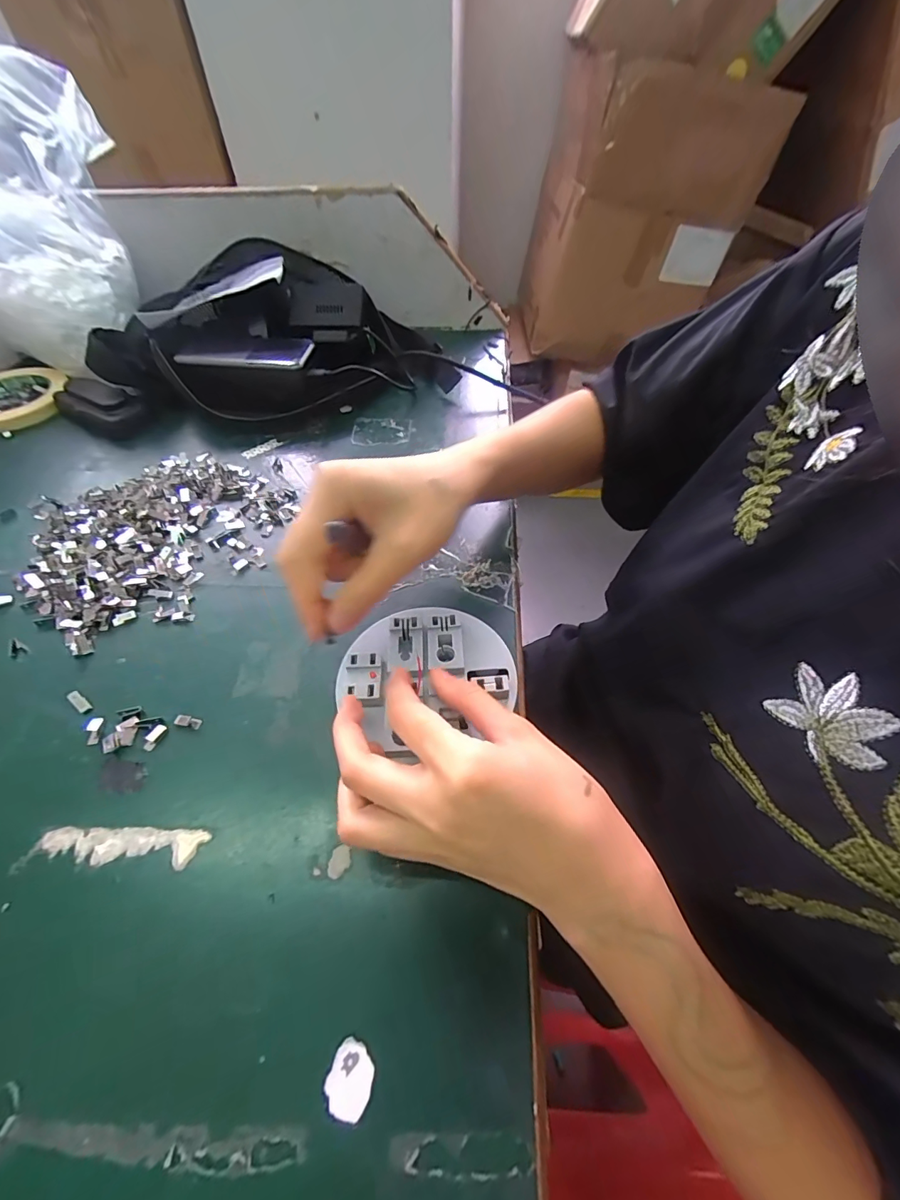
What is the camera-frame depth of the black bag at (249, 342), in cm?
46.1
